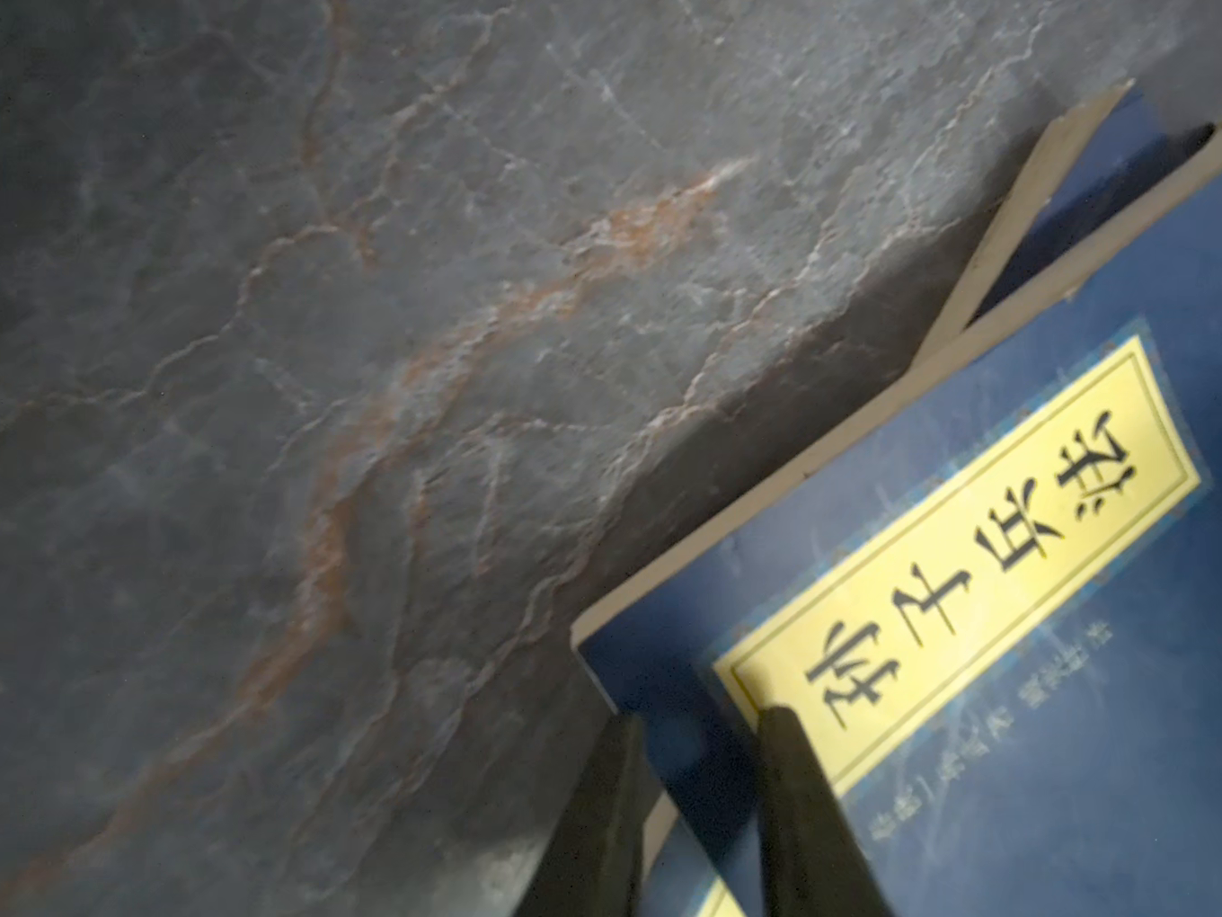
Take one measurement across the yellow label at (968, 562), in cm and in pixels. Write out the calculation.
True size ≈ 3.1 cm
Edges: (921, 502), (1026, 635)
Apparent size = √((1026 − 921)² + (635 − 502)²) = 169 px
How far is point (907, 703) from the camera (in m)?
0.102
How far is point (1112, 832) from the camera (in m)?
0.111
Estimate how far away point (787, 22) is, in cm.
11.9
